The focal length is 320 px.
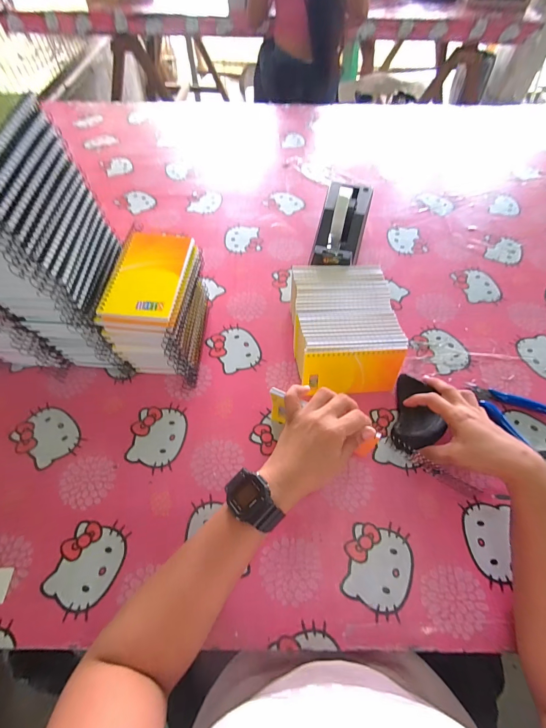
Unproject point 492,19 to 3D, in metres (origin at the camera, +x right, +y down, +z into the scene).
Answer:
(0.947, -1.482, 1.368)

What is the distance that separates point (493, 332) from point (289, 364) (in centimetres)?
33.7

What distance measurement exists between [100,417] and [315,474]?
1.009 feet

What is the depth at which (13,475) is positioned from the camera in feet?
1.299

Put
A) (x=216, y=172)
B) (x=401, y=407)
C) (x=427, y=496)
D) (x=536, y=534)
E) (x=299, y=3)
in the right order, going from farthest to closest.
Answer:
1. (x=299, y=3)
2. (x=216, y=172)
3. (x=401, y=407)
4. (x=427, y=496)
5. (x=536, y=534)

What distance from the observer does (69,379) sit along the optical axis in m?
0.464

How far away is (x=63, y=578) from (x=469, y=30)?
225.6cm

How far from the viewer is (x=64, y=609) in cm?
33.1

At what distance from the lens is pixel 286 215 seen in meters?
0.664

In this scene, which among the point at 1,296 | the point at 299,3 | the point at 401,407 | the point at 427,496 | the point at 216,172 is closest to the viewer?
the point at 1,296

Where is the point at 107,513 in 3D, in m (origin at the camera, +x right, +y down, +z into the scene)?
(-0.196, 0.177, 0.377)

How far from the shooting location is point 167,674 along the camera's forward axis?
26.6 cm

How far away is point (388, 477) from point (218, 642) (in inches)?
10.03

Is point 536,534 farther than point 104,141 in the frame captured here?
No

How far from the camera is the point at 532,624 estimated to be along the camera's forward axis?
29.1 cm

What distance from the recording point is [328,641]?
0.318 m

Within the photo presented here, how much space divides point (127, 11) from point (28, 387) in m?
1.866

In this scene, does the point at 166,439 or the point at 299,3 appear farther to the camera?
the point at 299,3

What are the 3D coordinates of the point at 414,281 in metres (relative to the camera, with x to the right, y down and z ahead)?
(0.252, -0.146, 0.565)

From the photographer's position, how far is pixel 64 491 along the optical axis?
15.23 inches

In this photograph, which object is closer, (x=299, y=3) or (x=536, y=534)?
(x=536, y=534)

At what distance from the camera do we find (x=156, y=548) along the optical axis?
360 mm

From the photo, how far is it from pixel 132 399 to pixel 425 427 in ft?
1.321
